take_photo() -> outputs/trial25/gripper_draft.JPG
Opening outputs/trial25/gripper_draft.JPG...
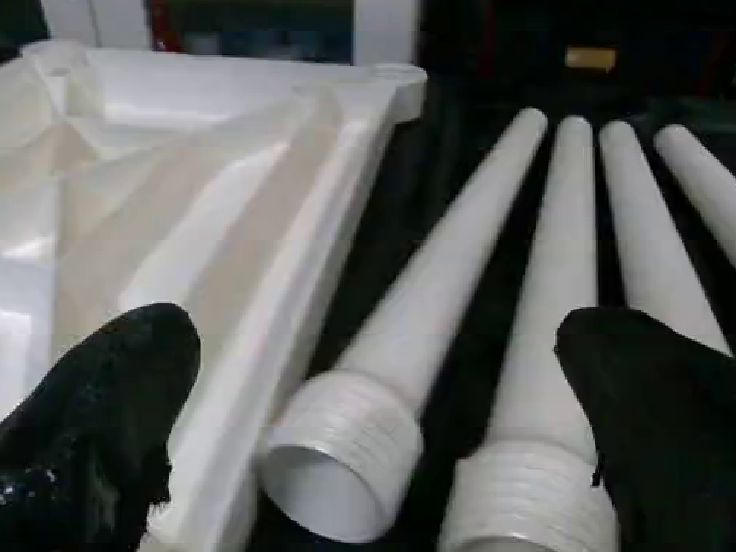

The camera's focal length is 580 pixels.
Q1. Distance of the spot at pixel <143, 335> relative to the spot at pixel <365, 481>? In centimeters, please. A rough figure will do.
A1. 11 cm.

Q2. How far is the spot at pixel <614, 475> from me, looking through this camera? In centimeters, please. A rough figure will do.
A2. 9 cm.

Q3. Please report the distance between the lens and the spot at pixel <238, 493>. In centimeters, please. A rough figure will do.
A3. 18 cm.

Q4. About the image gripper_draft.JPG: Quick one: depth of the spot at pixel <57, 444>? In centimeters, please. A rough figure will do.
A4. 6 cm.

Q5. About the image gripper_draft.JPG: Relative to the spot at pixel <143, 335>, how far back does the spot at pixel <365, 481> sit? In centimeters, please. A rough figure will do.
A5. 9 cm.

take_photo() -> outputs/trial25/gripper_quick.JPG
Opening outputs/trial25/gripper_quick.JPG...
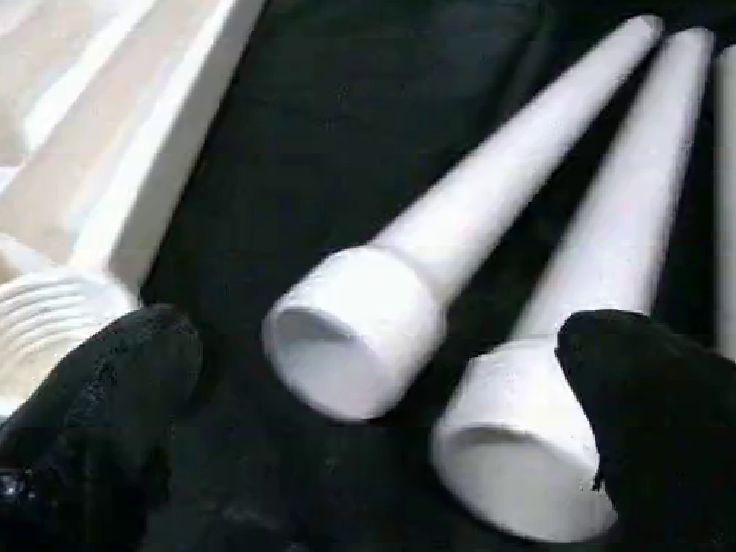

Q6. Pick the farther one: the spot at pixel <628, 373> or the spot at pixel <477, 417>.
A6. The spot at pixel <477, 417>.

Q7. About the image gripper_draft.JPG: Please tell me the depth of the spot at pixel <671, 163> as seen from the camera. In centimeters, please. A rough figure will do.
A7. 39 cm.

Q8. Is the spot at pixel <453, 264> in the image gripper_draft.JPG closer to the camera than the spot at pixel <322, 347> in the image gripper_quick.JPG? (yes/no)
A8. No.

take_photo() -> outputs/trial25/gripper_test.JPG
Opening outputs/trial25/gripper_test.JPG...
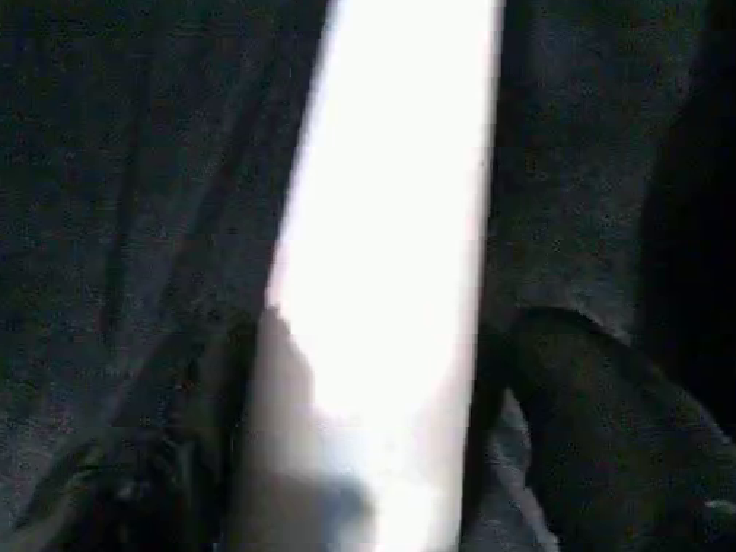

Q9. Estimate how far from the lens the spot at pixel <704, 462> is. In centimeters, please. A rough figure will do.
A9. 6 cm.

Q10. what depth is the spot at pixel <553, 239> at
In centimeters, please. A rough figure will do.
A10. 12 cm.

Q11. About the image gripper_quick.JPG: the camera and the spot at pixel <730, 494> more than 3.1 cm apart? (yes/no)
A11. Yes.

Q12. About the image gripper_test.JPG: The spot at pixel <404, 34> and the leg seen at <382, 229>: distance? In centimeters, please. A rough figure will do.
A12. 4 cm.

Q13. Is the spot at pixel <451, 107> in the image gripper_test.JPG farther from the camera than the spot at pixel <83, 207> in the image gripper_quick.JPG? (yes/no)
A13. No.

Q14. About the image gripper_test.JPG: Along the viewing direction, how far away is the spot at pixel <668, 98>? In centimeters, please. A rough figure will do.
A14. 13 cm.

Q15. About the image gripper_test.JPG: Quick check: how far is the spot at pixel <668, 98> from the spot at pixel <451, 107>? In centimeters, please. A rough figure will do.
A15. 5 cm.

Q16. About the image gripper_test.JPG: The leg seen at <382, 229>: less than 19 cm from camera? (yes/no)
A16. Yes.

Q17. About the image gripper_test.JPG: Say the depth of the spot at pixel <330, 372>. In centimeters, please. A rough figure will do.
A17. 9 cm.

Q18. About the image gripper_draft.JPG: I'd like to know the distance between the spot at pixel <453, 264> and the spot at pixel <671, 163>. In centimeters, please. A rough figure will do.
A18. 21 cm.

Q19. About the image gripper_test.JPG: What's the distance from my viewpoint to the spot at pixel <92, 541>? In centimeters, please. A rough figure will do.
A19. 6 cm.

